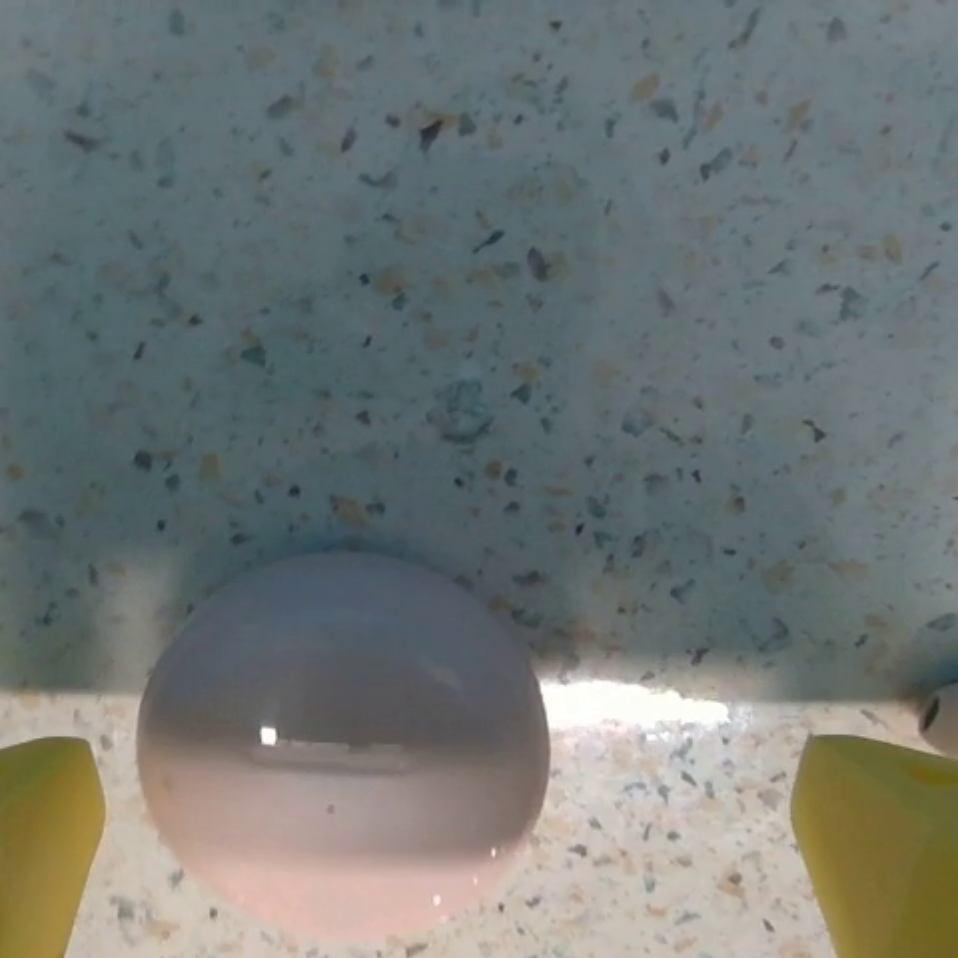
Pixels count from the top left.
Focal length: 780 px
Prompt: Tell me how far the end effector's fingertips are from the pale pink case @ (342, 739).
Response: approximately 15 mm

